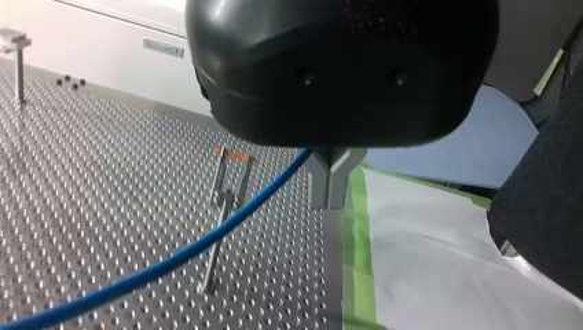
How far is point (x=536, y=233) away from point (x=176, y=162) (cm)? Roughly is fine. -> Around 62 centimetres
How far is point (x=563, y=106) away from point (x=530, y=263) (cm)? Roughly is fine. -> Around 28 centimetres
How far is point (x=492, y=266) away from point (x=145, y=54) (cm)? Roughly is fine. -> Around 106 centimetres
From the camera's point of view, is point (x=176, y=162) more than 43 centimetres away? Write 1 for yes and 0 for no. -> 1
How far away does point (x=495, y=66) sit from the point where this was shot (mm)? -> Around 1276 millimetres
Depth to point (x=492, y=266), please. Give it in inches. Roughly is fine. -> Around 26 inches
